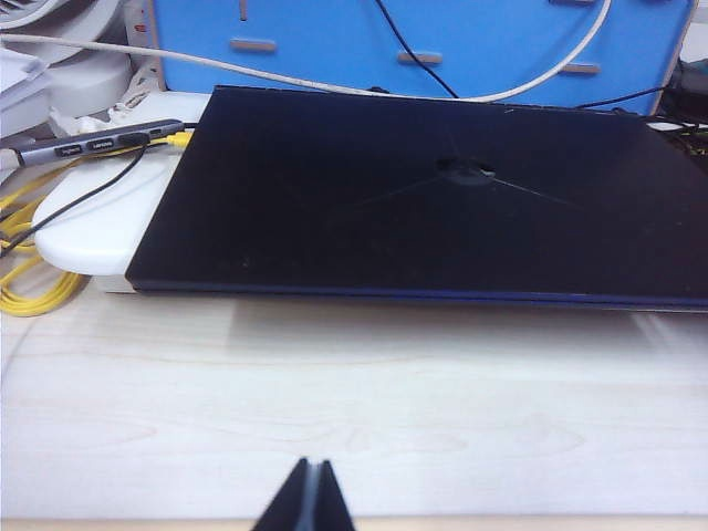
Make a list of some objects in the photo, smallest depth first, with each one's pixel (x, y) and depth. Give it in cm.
1. black laptop: [272, 191]; 29.5 cm
2. white cable: [9, 160]; 31.8 cm
3. blue plastic board: [482, 47]; 47.2 cm

